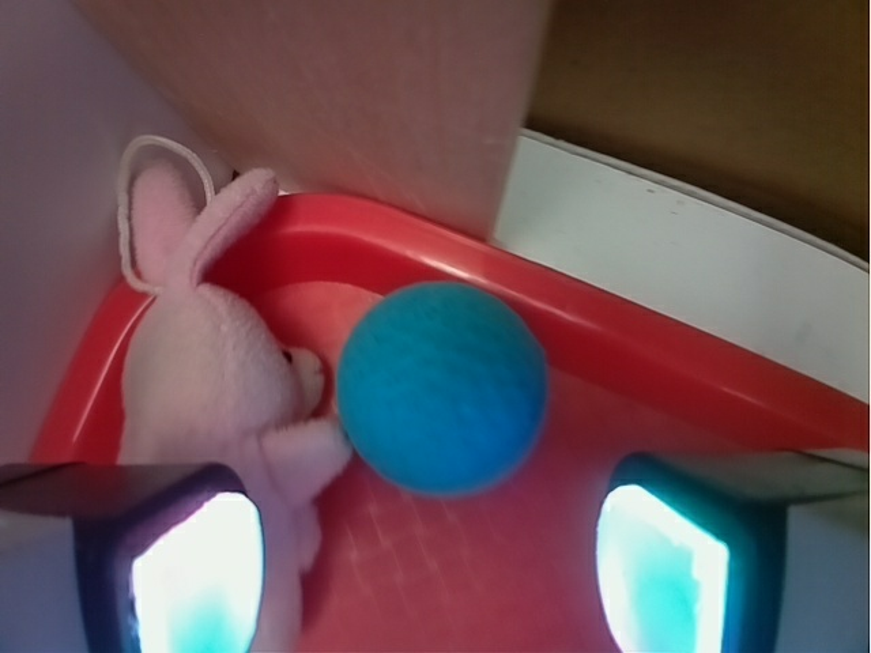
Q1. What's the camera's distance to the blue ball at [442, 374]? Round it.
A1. 3 inches.

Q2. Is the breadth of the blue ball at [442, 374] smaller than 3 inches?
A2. Yep.

